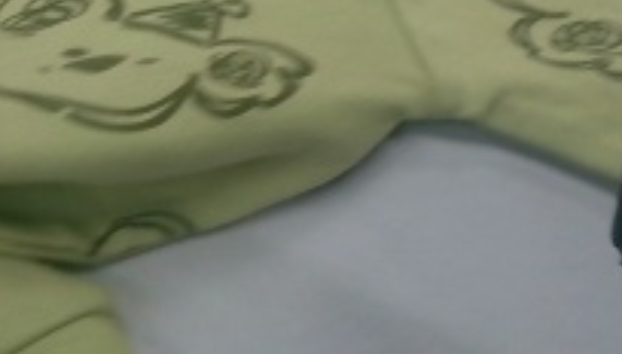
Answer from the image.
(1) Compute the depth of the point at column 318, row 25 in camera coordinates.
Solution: Around 18.7 centimetres.
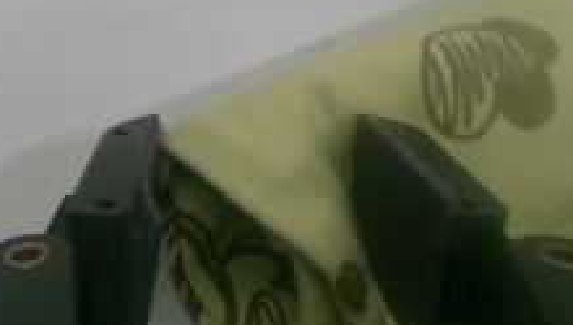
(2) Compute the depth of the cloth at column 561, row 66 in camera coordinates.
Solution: Around 15.8 centimetres.
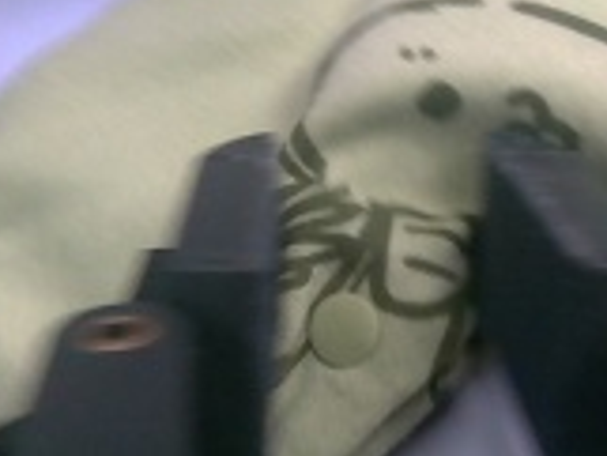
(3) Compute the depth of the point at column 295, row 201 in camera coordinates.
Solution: Around 9.9 centimetres.
